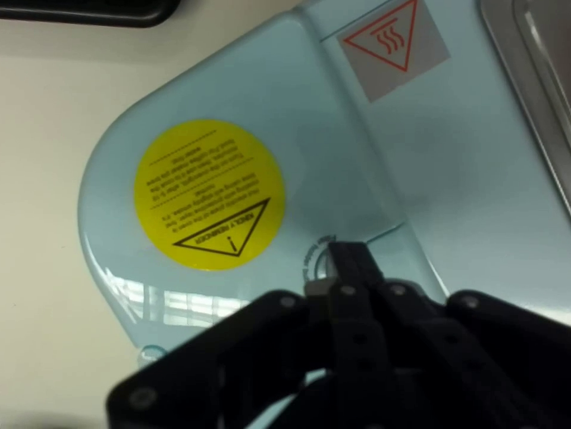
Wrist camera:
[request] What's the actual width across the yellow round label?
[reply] 6.4cm
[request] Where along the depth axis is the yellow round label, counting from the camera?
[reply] 18.1cm
